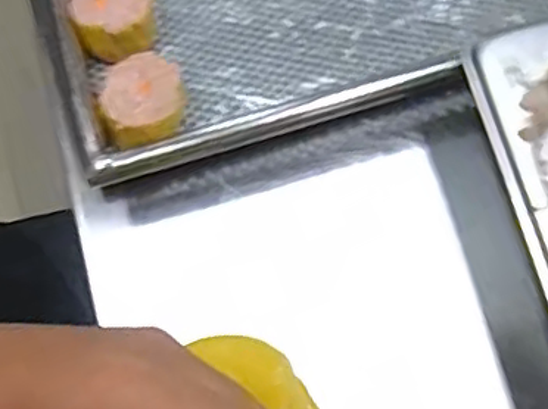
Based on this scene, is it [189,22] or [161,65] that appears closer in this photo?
[161,65]

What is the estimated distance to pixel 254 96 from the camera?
386mm

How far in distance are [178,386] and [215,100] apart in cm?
17.0

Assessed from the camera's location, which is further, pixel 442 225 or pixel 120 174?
pixel 442 225

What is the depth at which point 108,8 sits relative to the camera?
365 millimetres

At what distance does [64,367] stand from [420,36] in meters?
0.23

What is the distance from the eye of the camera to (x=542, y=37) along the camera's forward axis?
35.7cm

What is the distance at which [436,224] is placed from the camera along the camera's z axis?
0.41 metres

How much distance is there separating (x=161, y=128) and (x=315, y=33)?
94mm

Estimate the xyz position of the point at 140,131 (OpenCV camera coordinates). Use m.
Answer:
(-0.058, -0.032, 0.355)

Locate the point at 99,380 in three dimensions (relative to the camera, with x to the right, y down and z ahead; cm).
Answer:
(-5.2, 5.3, 24.7)

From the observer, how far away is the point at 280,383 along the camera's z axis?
0.37m

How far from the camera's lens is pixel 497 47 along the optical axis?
0.36 metres

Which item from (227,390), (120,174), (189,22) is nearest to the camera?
(227,390)

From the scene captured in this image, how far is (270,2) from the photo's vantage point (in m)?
0.40

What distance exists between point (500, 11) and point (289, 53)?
10.3 centimetres

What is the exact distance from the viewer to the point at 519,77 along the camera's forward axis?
1.154 feet

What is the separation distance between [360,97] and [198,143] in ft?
0.24

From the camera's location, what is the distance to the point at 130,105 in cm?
35.4

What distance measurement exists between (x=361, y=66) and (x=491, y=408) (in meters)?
0.17

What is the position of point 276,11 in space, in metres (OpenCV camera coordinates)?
(0.001, -0.095, 0.401)

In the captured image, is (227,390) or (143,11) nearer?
(227,390)

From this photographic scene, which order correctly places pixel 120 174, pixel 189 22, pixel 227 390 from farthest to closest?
1. pixel 189 22
2. pixel 120 174
3. pixel 227 390
